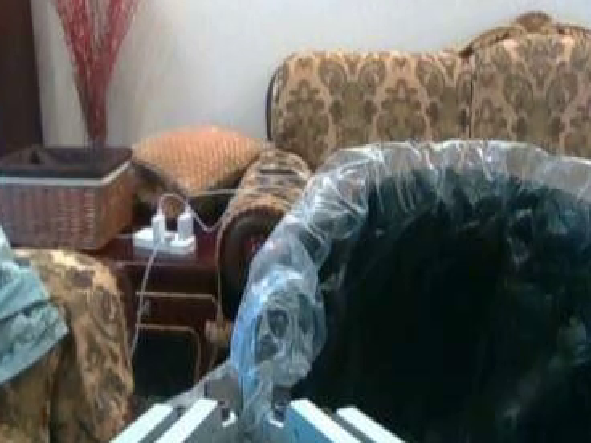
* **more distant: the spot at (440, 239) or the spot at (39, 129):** spot at (39, 129)
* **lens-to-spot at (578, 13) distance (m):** 2.29
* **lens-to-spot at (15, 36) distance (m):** 2.15
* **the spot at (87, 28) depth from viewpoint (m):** 2.12
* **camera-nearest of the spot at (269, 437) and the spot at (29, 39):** spot at (269, 437)
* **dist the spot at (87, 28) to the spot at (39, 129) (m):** 0.51
